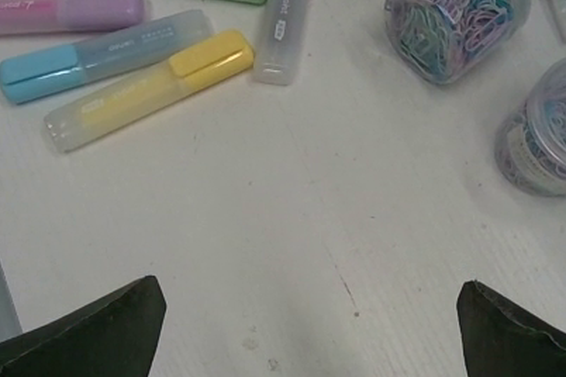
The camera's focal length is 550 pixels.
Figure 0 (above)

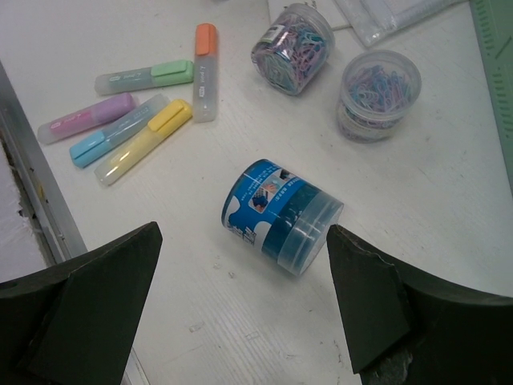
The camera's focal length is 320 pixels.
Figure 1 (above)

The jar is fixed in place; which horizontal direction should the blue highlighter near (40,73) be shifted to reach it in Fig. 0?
right
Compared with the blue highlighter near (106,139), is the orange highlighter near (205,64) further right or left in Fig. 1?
right
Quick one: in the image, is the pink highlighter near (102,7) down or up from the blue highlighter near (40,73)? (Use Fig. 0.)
up
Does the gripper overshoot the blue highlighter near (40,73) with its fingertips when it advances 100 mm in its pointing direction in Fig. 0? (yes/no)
No.
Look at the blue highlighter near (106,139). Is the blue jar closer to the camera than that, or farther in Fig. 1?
closer
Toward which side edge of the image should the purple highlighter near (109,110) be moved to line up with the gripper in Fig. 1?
right
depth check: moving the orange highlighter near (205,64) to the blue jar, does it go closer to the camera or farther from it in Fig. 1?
closer
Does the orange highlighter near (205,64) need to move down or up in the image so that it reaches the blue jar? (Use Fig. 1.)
down
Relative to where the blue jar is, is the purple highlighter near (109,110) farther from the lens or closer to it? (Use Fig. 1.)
farther
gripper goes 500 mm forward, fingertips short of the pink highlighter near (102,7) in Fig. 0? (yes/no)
No.
